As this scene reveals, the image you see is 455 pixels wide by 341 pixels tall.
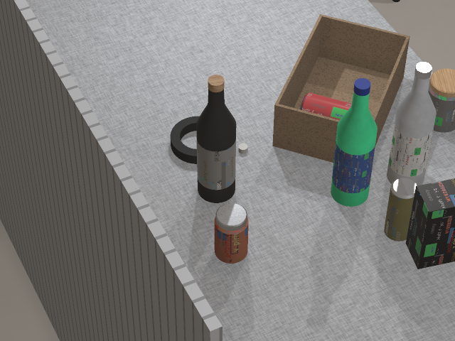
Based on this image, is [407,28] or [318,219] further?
[407,28]

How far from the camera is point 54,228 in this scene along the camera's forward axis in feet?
8.973

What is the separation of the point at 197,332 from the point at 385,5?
255.4cm

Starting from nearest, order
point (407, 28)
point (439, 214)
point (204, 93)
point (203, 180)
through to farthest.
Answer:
1. point (439, 214)
2. point (203, 180)
3. point (204, 93)
4. point (407, 28)

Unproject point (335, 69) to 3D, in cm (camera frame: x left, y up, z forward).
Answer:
(-23.8, 22.4, 269.1)

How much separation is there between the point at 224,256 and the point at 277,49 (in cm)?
62.3

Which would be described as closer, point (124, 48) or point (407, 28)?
point (124, 48)

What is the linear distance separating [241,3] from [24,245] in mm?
927

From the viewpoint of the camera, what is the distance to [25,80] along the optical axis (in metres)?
2.456

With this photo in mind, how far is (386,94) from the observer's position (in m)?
2.481

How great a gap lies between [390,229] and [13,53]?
0.838 m

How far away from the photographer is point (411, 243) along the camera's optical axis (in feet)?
7.640

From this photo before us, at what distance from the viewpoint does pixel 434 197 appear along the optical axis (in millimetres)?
2219

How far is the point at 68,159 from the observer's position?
2.320 metres

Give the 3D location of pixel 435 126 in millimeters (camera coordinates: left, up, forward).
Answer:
(-435, 91, 2551)

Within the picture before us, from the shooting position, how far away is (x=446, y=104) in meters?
2.498

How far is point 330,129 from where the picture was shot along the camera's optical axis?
2.440m
